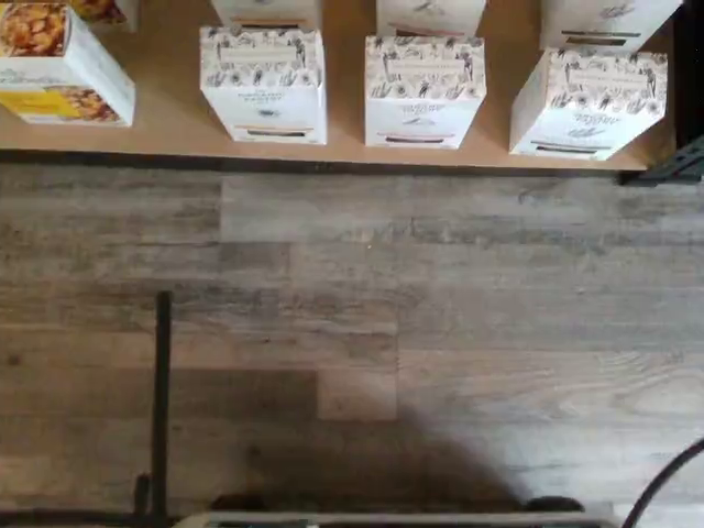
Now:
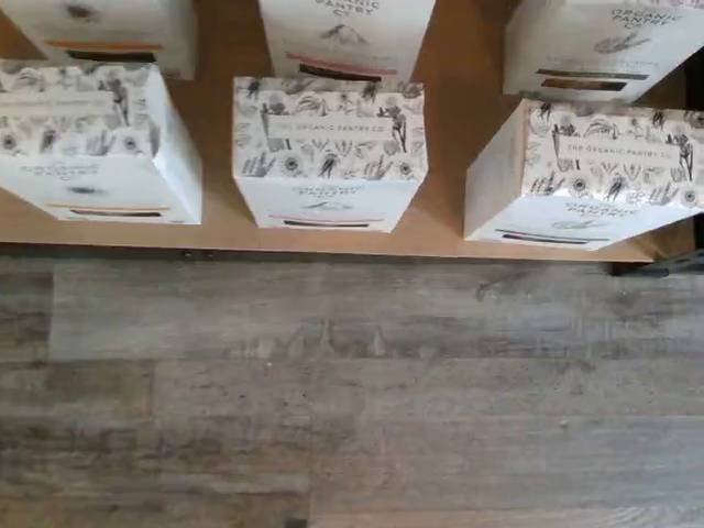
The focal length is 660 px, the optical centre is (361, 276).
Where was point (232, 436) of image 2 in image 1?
[344, 295]
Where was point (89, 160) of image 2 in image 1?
[280, 89]
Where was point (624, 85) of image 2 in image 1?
[624, 41]
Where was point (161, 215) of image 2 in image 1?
[304, 135]
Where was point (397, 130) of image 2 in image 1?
[467, 67]
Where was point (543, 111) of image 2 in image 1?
[559, 54]
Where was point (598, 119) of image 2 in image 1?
[595, 58]
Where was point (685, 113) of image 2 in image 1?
[652, 55]
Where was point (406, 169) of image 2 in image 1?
[472, 92]
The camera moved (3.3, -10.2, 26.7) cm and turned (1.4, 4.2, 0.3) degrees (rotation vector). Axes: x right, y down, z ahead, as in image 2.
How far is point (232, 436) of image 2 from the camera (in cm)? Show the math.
In image 1: (344, 295)
Lens distortion: small
With the camera's turn undone = (344, 295) rotated by (-1.4, -4.2, -0.3) degrees = (296, 312)
Disparity in y = 312 − 436 = -124 px
Pixels from centre = 312 − 276 = 36 px
Depth = (focal length × move down − pixels from centre × move ahead) / disparity = (660 × (-10.2) − 36 × 26.7) / (-124) = (-6732 − 961.2) / (-124) = -7693.2 / (-124) = 62.0 cm
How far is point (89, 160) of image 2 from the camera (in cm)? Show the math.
In image 1: (280, 89)
Lens distortion: small
With the camera's turn undone = (280, 89) rotated by (-1.4, -4.2, -0.3) degrees = (230, 105)
Disparity in x = 230 − 89 = 141 px
Pixels from centre = 230 − 361 = -131 px
Depth = (focal length × move right − pixels from centre × move ahead) / disparity = (660 × 3.3 − (-131) × 26.7) / 141 = (2178 − (-3497.7)) / 141 = 5675.7 / 141 = 40.3 cm
